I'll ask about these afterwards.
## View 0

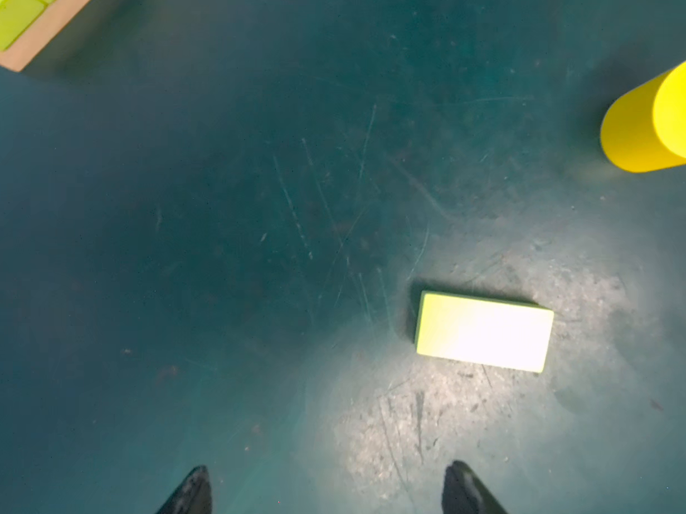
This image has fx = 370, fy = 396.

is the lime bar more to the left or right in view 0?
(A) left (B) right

(B) right

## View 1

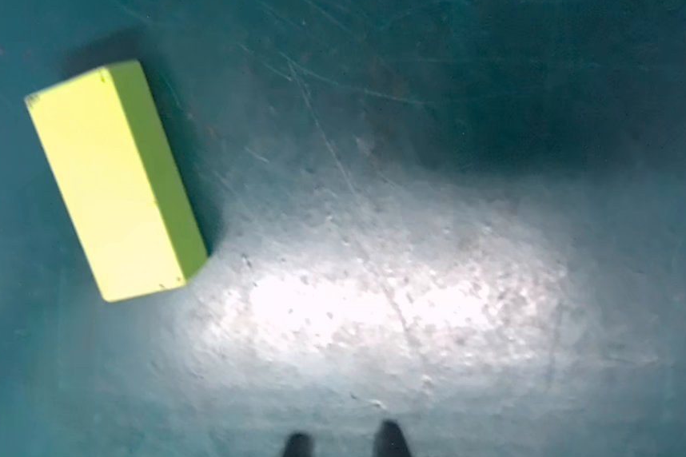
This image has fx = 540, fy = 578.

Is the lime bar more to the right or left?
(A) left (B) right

(A) left

